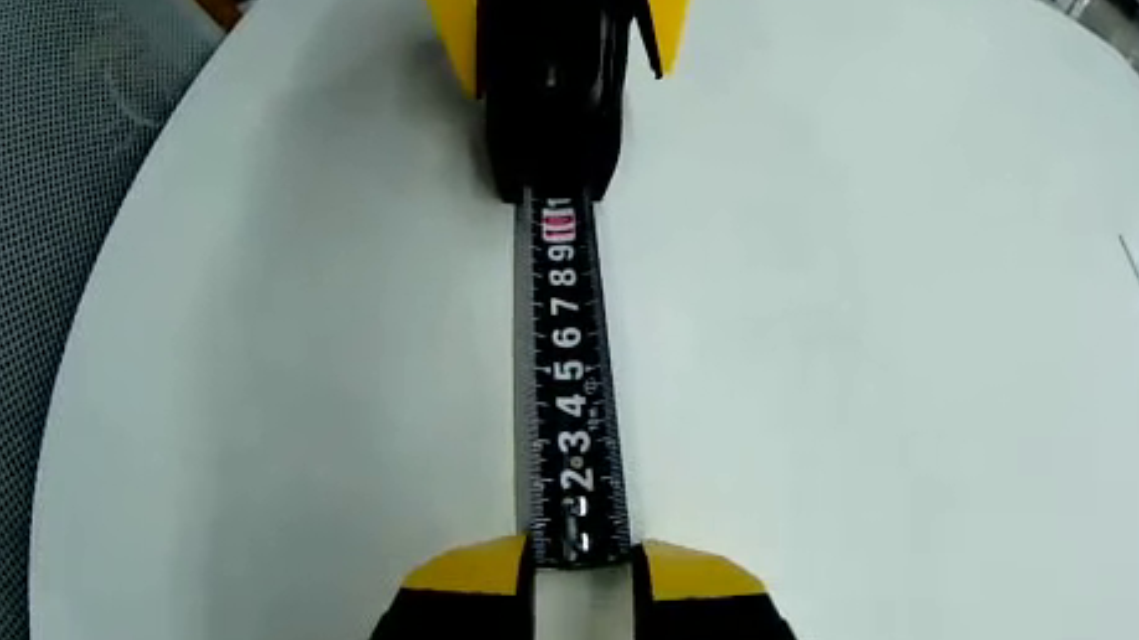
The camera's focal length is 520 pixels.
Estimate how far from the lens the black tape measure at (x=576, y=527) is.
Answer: 12 cm.
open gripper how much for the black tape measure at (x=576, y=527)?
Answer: 2 cm.
